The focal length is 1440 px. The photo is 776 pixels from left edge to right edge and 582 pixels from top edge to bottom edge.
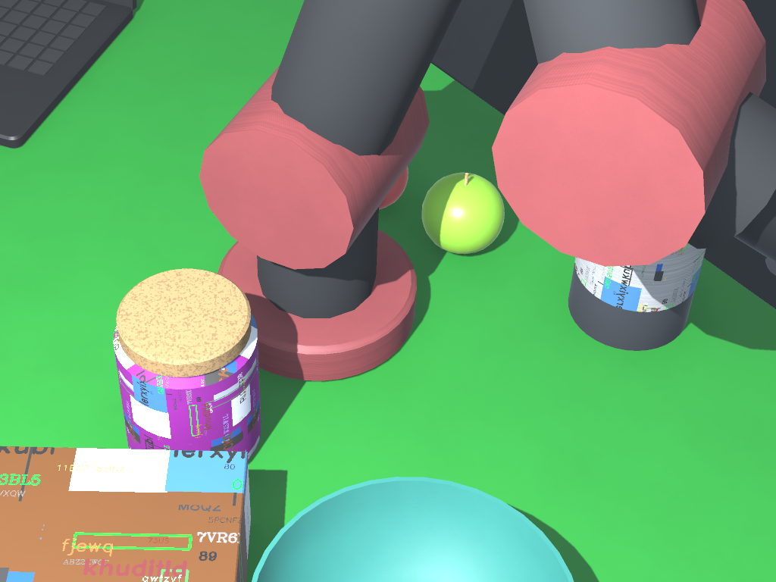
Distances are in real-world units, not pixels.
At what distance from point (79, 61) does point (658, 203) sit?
27.03 inches

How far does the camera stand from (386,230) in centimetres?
111.5

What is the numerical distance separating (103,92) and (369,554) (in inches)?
20.87

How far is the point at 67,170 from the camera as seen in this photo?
1151 millimetres

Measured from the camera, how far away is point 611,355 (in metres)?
1.030

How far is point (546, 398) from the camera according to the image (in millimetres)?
999

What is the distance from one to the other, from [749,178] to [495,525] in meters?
0.274

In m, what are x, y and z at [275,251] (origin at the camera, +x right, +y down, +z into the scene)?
(-0.073, -0.025, 0.936)

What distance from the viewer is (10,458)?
33.70 inches

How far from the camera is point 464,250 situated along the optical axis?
1076mm

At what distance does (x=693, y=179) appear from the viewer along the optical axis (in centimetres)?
67.6

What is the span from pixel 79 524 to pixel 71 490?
0.025 m

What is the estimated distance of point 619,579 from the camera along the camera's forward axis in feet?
2.941

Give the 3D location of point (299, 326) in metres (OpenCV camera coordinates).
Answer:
(-0.061, 0.025, 0.991)

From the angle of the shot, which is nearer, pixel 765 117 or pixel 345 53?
pixel 765 117

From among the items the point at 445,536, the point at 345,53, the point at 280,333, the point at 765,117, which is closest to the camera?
the point at 765,117

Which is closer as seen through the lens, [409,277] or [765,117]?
[765,117]
